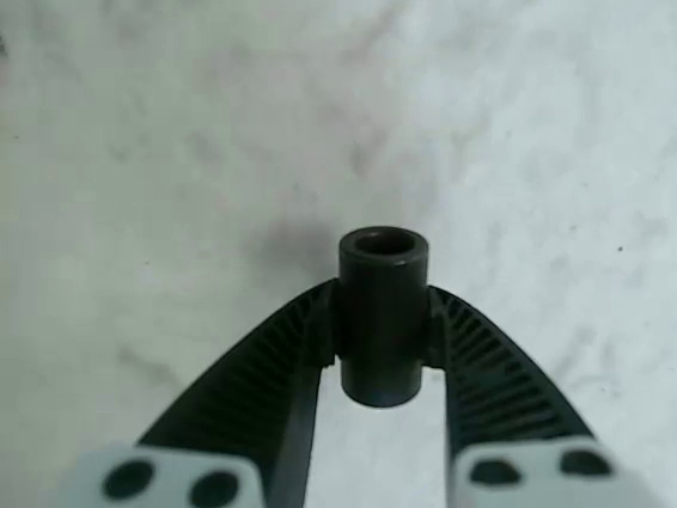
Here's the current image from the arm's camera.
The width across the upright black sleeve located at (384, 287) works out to 1.8 centimeters.
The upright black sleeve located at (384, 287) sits 11.3 centimeters from the camera.
